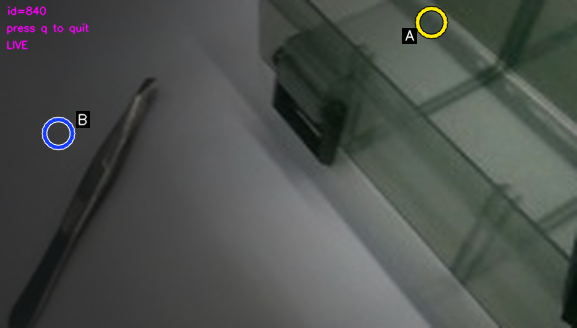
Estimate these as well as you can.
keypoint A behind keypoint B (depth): 3 centimeters
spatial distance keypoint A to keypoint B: 13 centimeters
